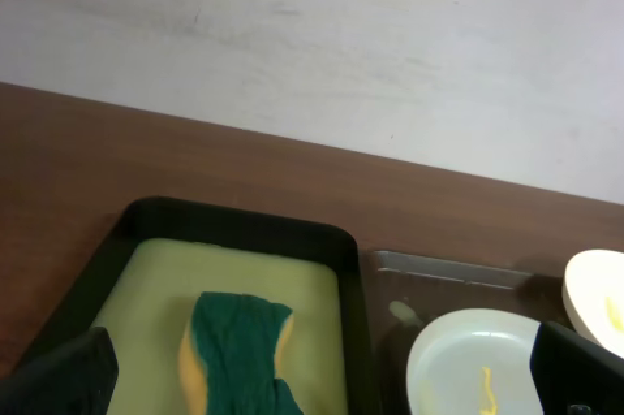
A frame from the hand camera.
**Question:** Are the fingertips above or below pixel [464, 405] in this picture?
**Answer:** Above.

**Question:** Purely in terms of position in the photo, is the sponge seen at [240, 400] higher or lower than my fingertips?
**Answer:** Lower.

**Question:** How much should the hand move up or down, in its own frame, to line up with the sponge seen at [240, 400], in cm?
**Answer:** Down 12.6cm.

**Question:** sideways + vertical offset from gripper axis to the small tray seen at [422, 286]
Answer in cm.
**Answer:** Right 9.0cm, then down 17.4cm.

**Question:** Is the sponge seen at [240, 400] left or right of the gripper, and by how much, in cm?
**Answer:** Left 4.6cm.

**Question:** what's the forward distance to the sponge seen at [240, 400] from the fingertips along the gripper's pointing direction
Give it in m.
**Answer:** About 0.086m.

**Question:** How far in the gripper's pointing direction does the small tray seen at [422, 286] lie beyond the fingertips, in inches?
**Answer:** About 9.7in.

